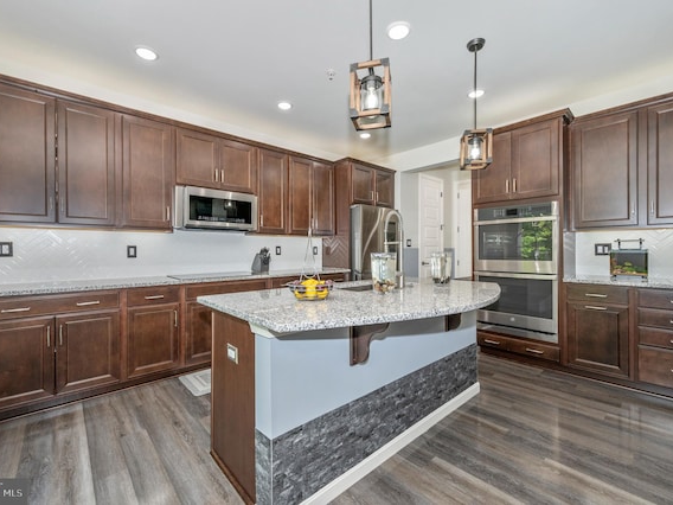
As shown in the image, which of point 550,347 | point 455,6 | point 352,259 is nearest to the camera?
point 455,6

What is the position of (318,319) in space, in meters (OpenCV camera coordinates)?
(-0.07, 0.25, 1.20)

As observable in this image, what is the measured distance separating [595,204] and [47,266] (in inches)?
199

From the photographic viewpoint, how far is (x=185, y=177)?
129 inches

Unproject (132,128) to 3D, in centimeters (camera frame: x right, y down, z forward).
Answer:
(-190, -115, 294)

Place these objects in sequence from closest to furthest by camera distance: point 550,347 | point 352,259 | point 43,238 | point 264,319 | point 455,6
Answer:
1. point 264,319
2. point 455,6
3. point 43,238
4. point 550,347
5. point 352,259

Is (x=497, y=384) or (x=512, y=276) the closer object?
(x=497, y=384)

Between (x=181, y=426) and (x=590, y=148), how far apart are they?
426 centimetres

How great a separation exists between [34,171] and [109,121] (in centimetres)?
73

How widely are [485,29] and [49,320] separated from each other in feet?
12.3

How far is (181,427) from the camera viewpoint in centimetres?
214

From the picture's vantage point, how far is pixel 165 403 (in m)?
2.48

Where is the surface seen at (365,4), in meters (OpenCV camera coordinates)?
(0.18, -1.54, 2.03)

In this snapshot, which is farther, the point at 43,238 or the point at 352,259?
the point at 352,259

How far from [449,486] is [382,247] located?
3277mm

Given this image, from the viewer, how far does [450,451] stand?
6.46 ft

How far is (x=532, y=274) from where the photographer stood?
343cm

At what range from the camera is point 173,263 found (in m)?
3.47

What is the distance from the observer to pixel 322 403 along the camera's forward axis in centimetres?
155

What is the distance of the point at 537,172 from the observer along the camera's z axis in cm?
341

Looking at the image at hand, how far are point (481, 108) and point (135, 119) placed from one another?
3515 millimetres

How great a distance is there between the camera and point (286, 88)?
10.2 feet
